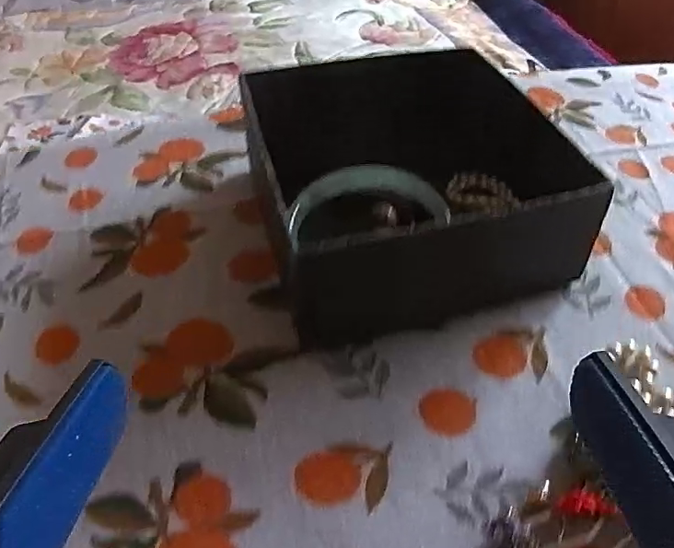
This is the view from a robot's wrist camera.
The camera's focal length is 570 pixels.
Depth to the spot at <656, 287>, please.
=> 0.237 meters
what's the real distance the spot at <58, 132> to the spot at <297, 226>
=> 0.752 meters
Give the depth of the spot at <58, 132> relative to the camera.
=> 0.820 meters
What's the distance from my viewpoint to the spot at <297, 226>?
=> 0.241 meters
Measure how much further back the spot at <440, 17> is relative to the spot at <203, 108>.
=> 0.271 meters
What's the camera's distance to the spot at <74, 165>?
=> 0.303 meters
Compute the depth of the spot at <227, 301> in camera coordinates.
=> 0.235 meters
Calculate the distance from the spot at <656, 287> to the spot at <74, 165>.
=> 0.320 meters
